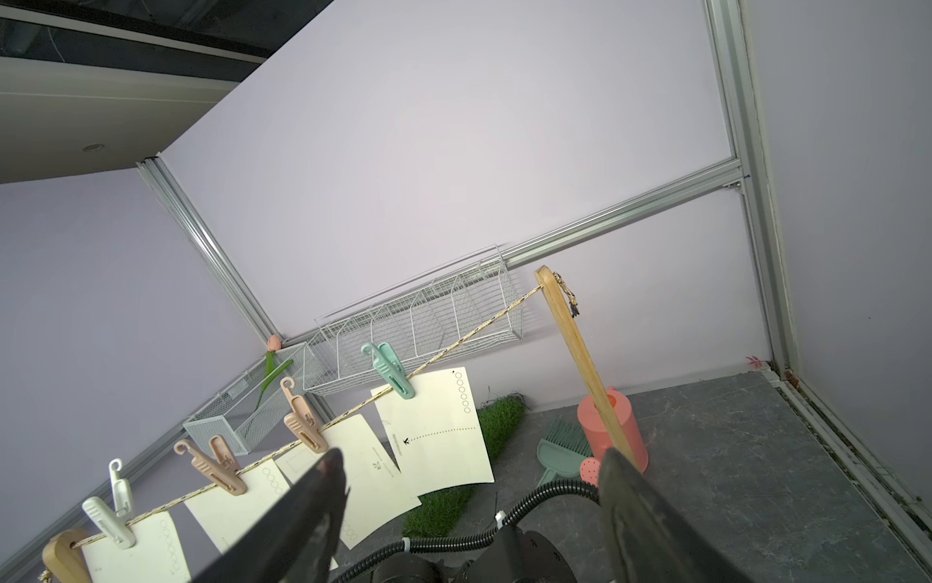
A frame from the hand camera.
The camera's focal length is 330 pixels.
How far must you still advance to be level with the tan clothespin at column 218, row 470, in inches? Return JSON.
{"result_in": 5.4}
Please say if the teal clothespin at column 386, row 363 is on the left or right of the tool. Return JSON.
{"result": "left"}
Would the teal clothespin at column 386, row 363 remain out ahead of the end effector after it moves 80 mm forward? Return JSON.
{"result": true}
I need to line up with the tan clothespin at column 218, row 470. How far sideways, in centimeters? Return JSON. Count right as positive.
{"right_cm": -23.8}
